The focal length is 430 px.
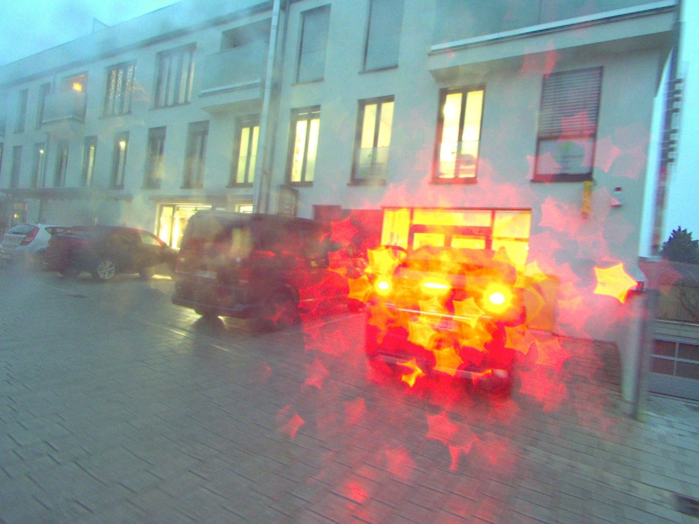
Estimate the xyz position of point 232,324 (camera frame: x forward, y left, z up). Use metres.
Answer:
(7.55, 2.08, -1.07)

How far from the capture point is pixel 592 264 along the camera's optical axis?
31.4ft

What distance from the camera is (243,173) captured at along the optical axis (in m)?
15.1

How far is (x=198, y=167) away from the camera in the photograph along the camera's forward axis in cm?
1633

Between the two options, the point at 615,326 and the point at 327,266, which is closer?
the point at 327,266

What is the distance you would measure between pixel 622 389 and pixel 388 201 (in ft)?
24.6

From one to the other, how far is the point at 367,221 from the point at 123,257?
7.07 metres

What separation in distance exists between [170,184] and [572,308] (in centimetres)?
1453

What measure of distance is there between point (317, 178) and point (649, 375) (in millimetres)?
10132

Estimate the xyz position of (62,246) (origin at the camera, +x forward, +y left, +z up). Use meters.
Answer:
(11.23, 7.65, 0.40)

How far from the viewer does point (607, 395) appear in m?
5.64

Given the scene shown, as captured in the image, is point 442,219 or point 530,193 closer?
point 530,193

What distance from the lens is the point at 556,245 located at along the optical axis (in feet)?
32.6

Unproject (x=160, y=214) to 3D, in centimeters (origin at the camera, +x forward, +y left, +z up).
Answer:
(1727, 767, 187)

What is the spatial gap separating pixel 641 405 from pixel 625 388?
2.68 ft

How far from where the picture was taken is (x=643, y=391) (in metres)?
4.98

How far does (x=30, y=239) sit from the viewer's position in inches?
503

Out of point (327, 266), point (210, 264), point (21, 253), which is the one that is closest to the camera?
point (210, 264)

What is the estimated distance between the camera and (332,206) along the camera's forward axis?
42.9 ft

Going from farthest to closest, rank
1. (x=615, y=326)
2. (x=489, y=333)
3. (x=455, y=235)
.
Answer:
(x=455, y=235)
(x=615, y=326)
(x=489, y=333)

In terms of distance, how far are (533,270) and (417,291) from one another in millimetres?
6292

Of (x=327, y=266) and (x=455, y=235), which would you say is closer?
(x=327, y=266)

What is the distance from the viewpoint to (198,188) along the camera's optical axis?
1594 centimetres
